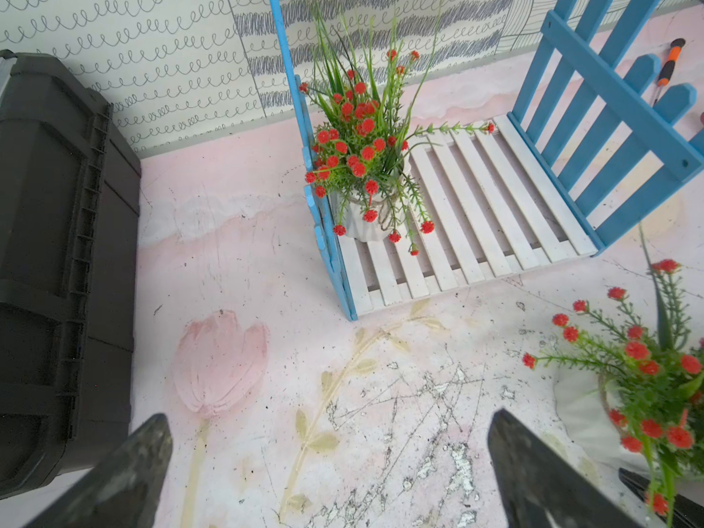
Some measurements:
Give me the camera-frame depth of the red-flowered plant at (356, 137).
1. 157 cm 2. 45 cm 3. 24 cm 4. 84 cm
3
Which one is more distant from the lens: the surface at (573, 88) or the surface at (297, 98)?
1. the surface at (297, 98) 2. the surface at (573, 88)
2
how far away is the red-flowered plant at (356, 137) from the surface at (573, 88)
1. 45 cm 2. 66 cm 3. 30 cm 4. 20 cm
1
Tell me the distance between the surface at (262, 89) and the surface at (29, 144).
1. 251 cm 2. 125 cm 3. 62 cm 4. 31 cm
4
